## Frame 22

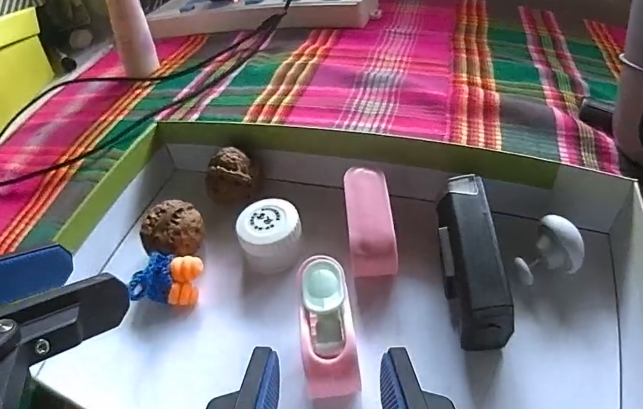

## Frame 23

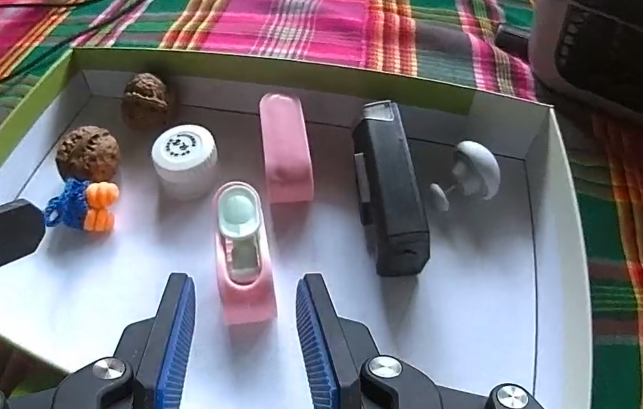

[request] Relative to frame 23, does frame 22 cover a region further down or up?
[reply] Up
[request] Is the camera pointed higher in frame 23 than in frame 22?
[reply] No
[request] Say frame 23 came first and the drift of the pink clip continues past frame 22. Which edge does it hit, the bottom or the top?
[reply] The bottom
